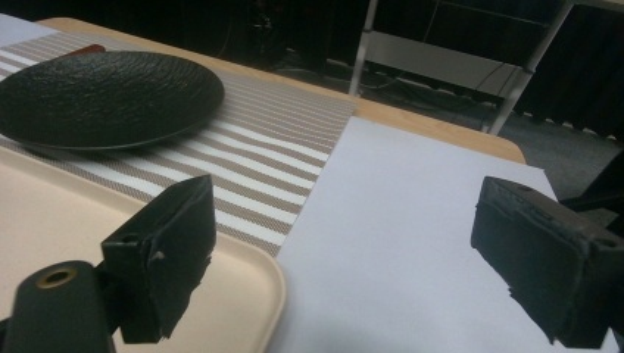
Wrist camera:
(1) Figure out whether point <623, 113> or point <508, 339> is nearer the camera.
Solution: point <508, 339>
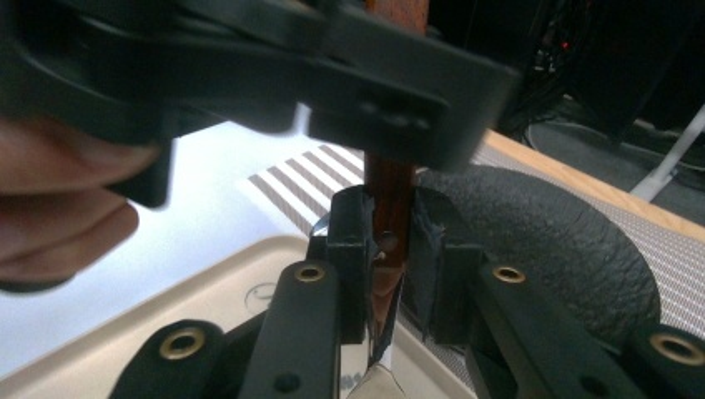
(2) Figure out whether point <659, 49> or point <517, 132> is nearer the camera.
Solution: point <659, 49>
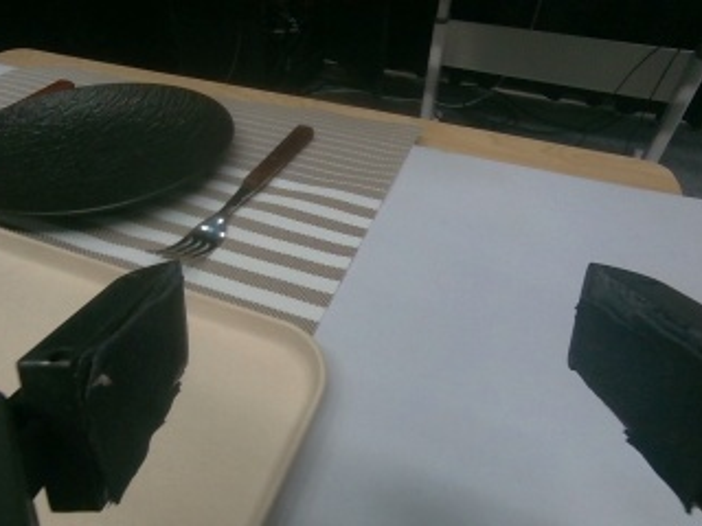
(3) Figure out whether point <459, 176> or point <428, 424> is nearer the camera.
Solution: point <428, 424>
